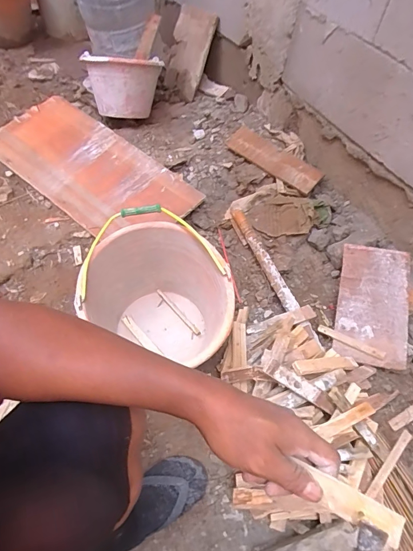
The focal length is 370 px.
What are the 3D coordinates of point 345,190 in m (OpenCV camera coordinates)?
(0.420, -0.253, 1.157)

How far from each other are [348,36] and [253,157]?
0.38 metres

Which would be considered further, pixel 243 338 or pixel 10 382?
pixel 243 338

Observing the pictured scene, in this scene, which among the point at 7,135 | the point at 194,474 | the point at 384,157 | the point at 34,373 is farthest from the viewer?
the point at 7,135

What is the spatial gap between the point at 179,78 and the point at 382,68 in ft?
2.75

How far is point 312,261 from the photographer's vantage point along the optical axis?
107.7 centimetres

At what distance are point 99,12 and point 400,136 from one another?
111.9cm

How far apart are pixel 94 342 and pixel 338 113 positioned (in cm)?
101.1

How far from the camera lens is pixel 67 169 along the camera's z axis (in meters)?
1.13

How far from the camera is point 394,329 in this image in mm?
911

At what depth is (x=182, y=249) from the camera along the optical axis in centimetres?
80.1

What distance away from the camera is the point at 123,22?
1.39 meters

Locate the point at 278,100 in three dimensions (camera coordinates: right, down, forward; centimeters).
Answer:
(23.7, -57.4, 127.7)

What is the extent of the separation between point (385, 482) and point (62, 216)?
40.05 inches

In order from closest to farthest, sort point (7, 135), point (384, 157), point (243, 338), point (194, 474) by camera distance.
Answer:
point (194, 474) → point (243, 338) → point (384, 157) → point (7, 135)

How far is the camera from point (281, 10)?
3.681 ft

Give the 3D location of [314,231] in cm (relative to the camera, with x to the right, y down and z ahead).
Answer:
(31.2, -12.4, 109.8)

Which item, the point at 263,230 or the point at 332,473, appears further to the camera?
the point at 263,230

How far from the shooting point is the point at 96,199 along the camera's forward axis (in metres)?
1.07

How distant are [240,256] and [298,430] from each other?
79.0 centimetres

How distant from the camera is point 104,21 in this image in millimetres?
1388

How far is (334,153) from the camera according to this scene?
1140mm

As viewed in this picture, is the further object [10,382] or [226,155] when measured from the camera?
[226,155]
